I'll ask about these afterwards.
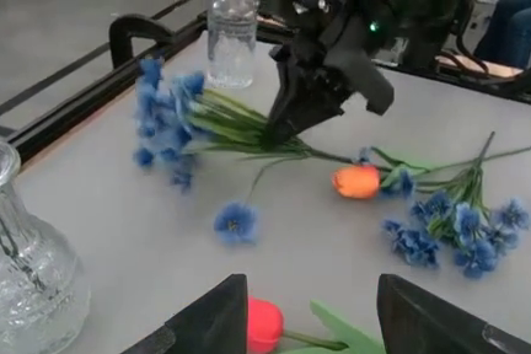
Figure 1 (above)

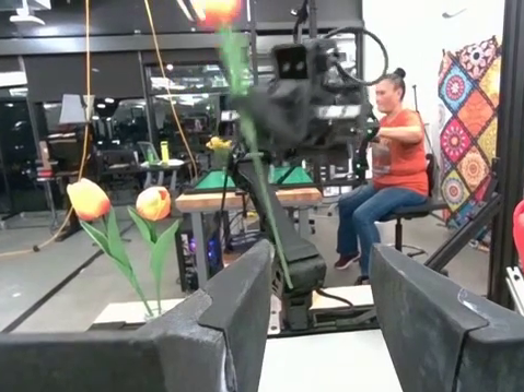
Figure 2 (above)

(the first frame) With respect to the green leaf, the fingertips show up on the left side of the frame.
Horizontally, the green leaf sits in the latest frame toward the left.
